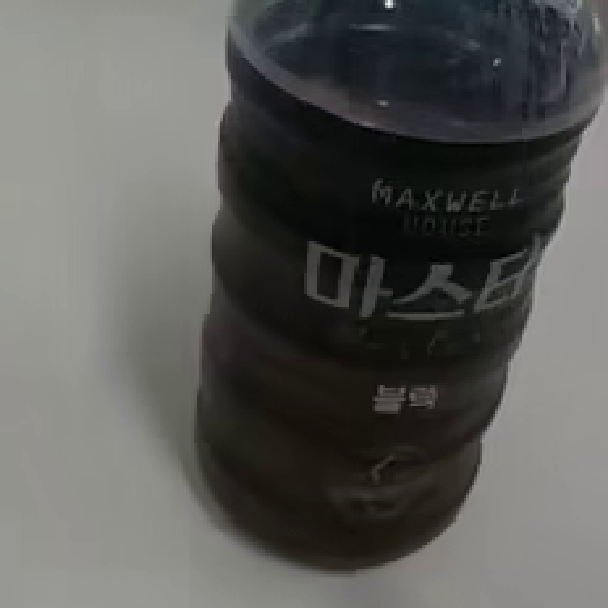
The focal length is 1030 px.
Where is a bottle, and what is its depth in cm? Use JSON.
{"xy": [418, 69], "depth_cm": 16.1}
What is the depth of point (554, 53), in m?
0.166
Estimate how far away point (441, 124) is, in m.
0.164
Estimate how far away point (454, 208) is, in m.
0.172
